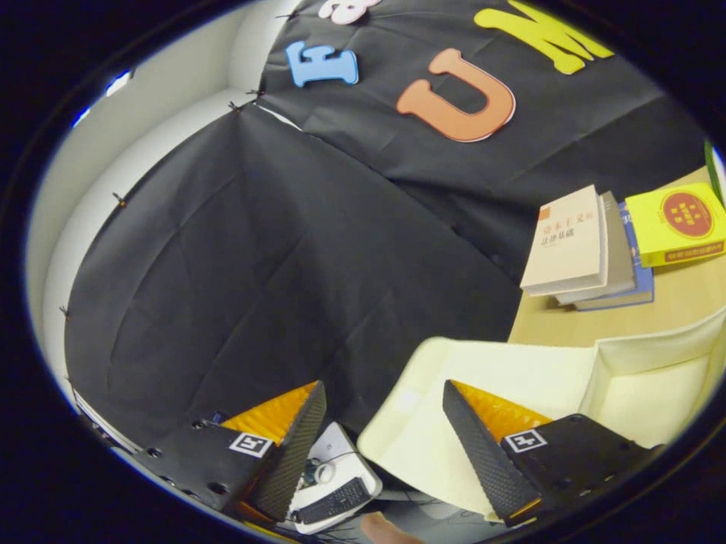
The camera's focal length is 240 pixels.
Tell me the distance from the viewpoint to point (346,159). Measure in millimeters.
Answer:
892 millimeters.
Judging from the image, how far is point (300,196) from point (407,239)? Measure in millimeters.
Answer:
440 millimeters.
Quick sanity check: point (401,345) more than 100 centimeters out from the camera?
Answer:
No.
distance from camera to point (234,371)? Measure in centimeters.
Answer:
68.6 centimeters.
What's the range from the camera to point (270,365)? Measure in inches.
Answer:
28.8 inches.
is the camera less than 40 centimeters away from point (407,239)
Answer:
No.
